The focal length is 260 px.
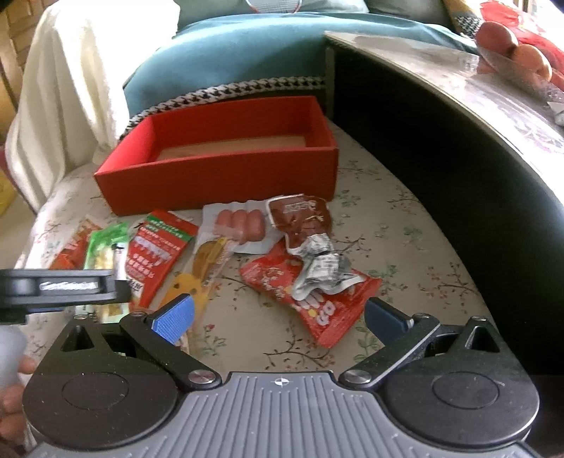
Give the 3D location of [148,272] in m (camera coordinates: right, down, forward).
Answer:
(-0.125, 0.033, 0.227)

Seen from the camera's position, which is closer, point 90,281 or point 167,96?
point 90,281

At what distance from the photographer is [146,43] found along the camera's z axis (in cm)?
37.1

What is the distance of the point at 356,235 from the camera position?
0.846ft

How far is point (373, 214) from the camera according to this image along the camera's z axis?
0.902 ft

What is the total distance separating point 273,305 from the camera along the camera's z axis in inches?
8.62

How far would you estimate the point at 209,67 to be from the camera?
0.338m

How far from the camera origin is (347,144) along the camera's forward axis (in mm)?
377

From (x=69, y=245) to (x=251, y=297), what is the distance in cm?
25.4

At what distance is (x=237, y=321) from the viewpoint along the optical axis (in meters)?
0.211

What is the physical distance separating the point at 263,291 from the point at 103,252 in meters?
0.168

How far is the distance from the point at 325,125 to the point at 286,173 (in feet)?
0.265

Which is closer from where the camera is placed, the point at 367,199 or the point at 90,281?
the point at 90,281

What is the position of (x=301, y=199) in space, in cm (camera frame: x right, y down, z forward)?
(2.0, -3.6, 24.8)

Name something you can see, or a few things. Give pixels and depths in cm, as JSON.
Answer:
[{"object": "brown pack", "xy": [302, 218], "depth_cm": 23.9}, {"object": "red box", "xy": [219, 179], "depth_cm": 26.5}, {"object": "sausage pack", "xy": [239, 221], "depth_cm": 26.0}, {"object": "teal cushion", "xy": [229, 59], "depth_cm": 33.9}, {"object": "red pack", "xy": [317, 299], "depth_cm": 19.9}]

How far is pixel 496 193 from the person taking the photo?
0.499 ft

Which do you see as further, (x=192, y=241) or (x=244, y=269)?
(x=192, y=241)

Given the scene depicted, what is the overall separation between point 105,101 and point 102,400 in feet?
1.403
